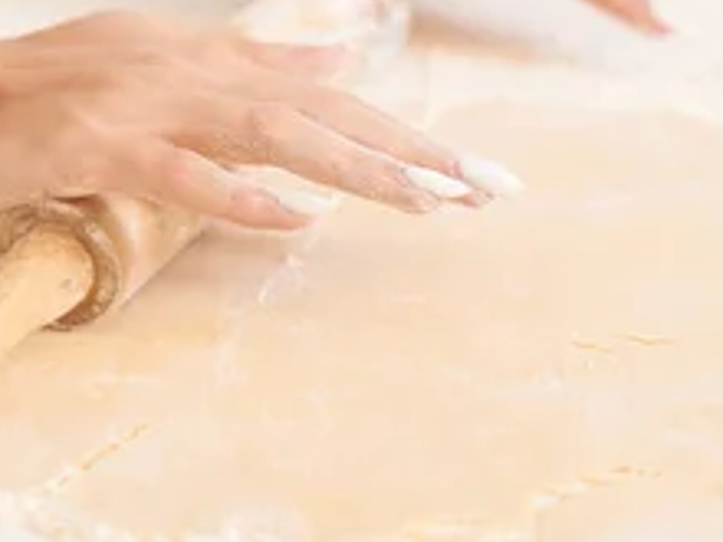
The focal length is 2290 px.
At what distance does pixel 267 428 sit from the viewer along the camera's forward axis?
0.84 meters

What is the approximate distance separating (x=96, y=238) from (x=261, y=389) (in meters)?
0.09

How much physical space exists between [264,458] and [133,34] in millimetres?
219

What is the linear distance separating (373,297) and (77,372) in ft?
0.43

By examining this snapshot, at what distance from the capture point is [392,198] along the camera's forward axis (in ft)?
2.87

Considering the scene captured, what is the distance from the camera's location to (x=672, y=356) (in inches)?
34.8

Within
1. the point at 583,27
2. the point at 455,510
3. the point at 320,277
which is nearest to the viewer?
the point at 455,510

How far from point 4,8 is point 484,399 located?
1.58 ft

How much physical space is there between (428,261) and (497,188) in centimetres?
8

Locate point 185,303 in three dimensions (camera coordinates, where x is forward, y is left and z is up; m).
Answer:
(0.93, 0.07, -0.01)

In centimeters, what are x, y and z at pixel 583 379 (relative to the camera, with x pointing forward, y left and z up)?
(87, -8, -4)

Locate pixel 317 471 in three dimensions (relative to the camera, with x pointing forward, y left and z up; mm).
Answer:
(808, 16, -70)

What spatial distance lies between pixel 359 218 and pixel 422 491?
0.77 feet

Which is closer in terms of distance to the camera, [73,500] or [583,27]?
[73,500]

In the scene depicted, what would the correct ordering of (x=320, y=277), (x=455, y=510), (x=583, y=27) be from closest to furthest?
1. (x=455, y=510)
2. (x=320, y=277)
3. (x=583, y=27)

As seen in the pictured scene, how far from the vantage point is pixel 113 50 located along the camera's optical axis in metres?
0.93

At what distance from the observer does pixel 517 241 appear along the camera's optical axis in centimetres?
98

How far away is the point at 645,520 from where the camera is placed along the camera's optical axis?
78 centimetres

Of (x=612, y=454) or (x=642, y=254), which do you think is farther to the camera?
(x=642, y=254)

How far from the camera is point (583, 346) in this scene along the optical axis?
89cm

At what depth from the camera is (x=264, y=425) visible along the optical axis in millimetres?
839

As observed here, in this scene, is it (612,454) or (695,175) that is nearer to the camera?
(612,454)

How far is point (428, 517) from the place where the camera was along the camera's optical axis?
78 cm
